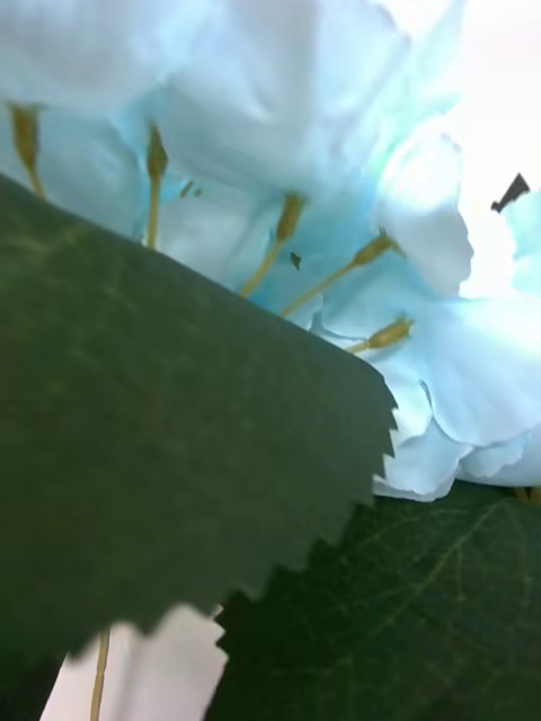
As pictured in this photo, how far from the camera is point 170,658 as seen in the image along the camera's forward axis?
0.151 metres

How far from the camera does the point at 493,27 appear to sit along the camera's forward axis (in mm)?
152

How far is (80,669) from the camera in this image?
0.150 meters

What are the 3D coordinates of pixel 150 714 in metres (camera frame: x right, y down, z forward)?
(-0.041, 0.123, 0.151)

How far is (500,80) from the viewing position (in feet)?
0.500

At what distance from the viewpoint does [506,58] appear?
0.152 metres

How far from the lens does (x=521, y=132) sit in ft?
0.501

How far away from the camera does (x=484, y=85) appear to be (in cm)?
15.2

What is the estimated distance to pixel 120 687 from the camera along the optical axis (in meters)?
0.150

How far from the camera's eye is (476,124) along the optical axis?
0.500 ft

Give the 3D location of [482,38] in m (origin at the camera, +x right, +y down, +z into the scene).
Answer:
(0.075, -0.112, 0.152)
